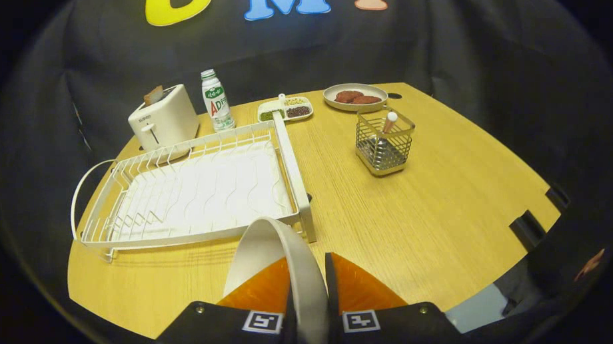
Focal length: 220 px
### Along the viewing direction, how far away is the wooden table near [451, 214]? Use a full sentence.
From the lens, the wooden table near [451, 214] is about 26.9 cm away.

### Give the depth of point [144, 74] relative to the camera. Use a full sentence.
The camera is separated from point [144, 74] by 59.3 cm.

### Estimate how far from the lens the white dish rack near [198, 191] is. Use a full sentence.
The white dish rack near [198, 191] is at a depth of 37.1 cm.

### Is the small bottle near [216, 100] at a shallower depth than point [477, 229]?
no

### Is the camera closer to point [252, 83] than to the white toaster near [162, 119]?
no

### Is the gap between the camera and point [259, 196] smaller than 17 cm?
no

